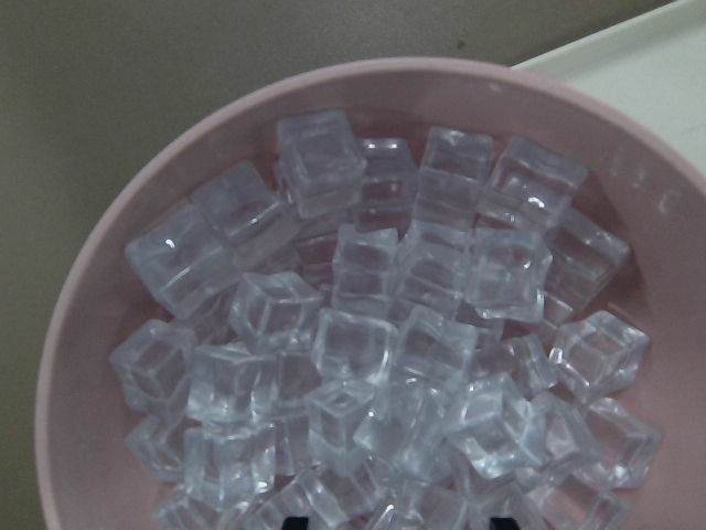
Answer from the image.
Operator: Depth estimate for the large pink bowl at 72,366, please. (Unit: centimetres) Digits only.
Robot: 14.4
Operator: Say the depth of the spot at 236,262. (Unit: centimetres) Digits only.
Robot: 15.7
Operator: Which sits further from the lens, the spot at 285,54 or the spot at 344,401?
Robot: spot at 285,54
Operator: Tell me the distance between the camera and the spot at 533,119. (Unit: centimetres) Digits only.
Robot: 13.9
